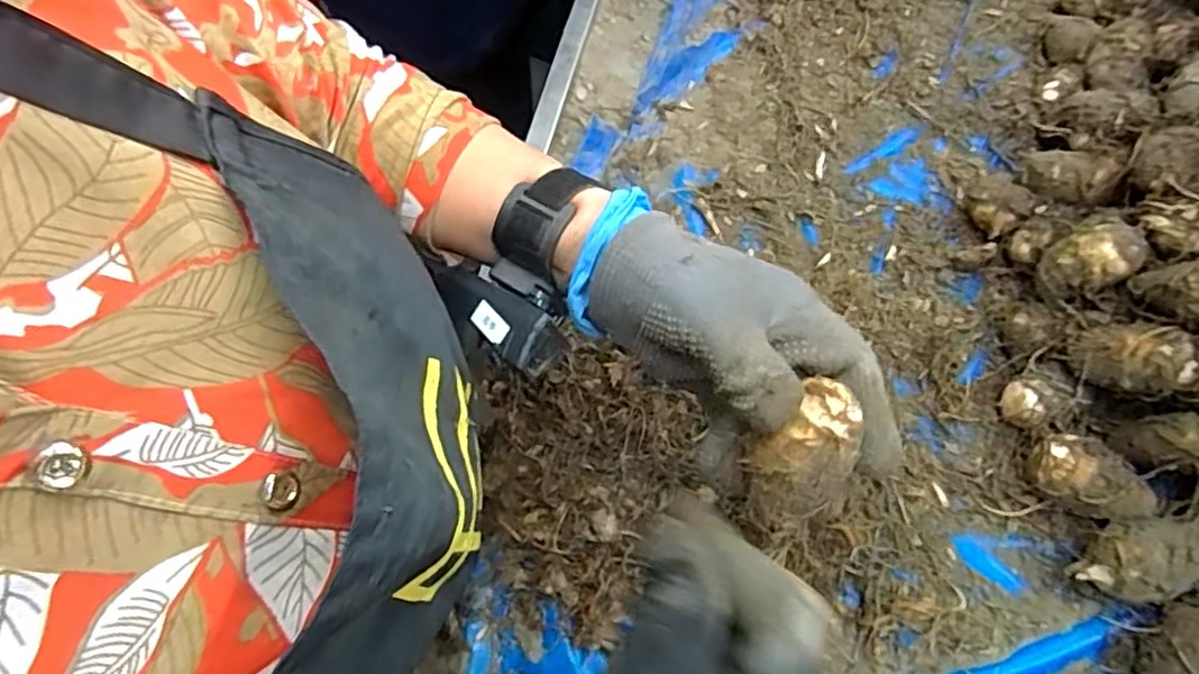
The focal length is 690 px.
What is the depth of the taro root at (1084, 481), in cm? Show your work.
Edges: (1033, 447), (1154, 515)
True span ≈ 8.4 cm
Apparent span = √((1154 − 1033)² + (515 − 447)²) = 139 px
Distance from the camera = focal length × true span ÷ apparent span = 690 × 8.4 ÷ 139 = 41.7 cm
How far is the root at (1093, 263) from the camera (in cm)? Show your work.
Edges: (1036, 282), (1145, 235)
True span ≈ 7.3 cm
Apparent span = √((1145 − 1036)² + (282 − 235)²) = 119 px
Distance from the camera = focal length × true span ÷ apparent span = 690 × 7.3 ÷ 119 = 42.3 cm
